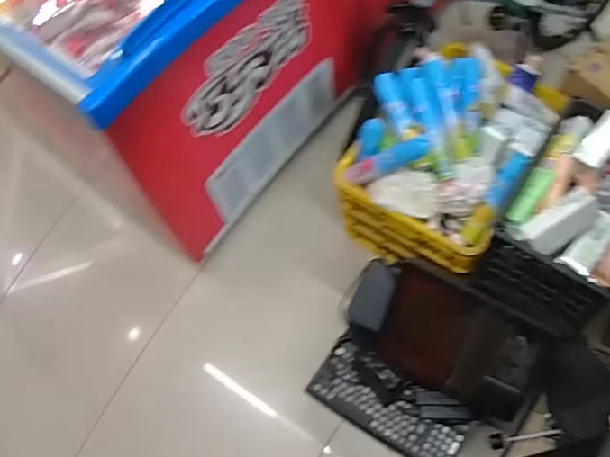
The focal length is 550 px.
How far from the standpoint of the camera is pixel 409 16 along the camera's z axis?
1378 millimetres

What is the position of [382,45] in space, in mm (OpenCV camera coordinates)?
(186, -498, 1433)

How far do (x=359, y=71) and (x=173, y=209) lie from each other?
69.6cm

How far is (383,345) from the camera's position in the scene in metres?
1.23

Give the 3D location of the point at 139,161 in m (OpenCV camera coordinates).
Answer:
(-0.363, -0.147, 1.155)

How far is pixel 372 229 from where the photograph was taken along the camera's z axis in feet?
4.75

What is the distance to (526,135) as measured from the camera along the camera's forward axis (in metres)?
1.29

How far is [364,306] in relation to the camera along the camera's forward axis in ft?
4.08

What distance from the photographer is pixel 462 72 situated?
127.1cm

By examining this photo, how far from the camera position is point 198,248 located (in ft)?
4.91

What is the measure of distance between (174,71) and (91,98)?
197mm

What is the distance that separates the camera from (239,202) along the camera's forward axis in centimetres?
154.5

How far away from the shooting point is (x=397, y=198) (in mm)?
1311

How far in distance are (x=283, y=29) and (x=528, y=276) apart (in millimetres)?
811

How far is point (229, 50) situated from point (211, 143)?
0.766ft

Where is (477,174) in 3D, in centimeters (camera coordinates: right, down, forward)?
(40.8, -13.3, 127.6)
